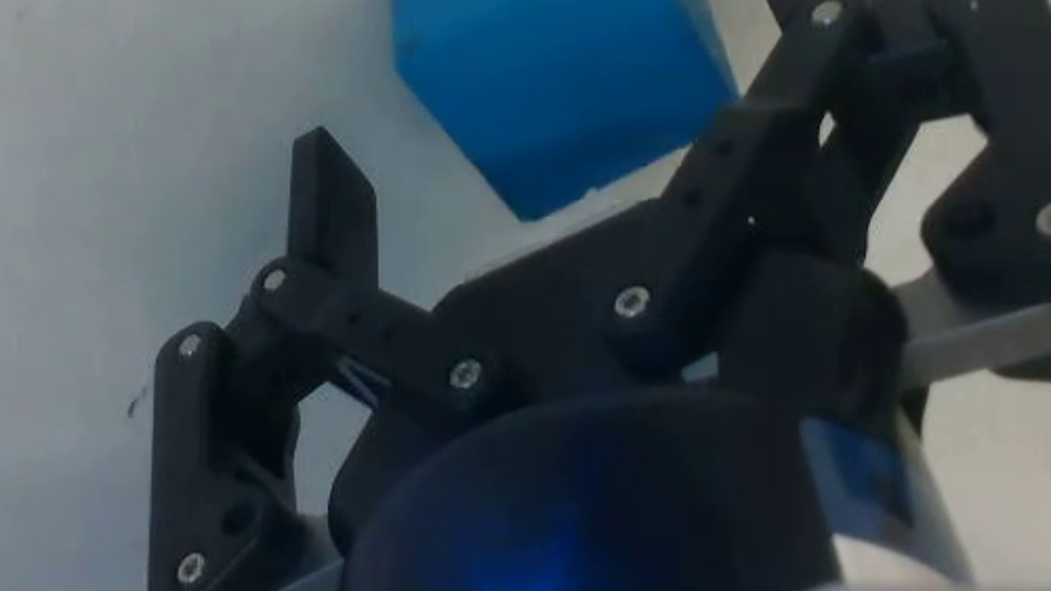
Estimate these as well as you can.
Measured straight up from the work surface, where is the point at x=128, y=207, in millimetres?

Around 0 mm

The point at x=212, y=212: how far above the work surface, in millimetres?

Around 0 mm

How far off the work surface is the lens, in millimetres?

Around 251 mm

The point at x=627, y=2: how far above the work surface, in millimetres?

Around 52 mm

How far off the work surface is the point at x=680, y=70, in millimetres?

Around 53 mm

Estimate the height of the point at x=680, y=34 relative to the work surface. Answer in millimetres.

Around 52 mm

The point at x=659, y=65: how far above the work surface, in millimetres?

Around 53 mm

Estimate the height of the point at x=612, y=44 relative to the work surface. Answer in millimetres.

Around 53 mm

